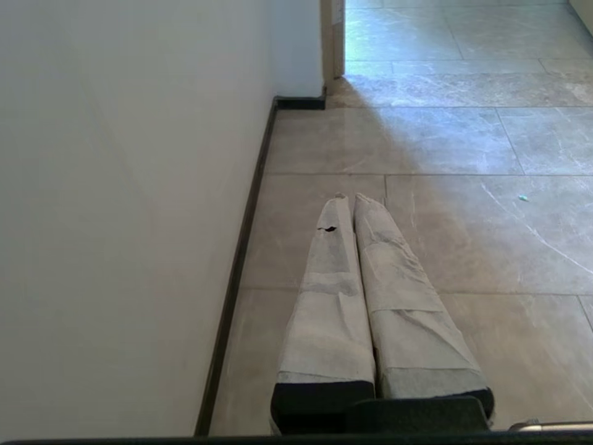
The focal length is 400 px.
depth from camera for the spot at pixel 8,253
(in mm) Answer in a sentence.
As far as I can tell, the spot at pixel 8,253 is 317 mm from the camera.
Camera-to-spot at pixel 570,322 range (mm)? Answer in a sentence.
The camera depth at the spot at pixel 570,322 is 811 mm.
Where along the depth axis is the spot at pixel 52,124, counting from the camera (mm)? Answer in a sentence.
In this image, the depth of the spot at pixel 52,124 is roughly 362 mm.
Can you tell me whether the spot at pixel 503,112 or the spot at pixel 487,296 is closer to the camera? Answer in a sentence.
Looking at the spot at pixel 503,112 and the spot at pixel 487,296, what sits nearer the lens is the spot at pixel 487,296.
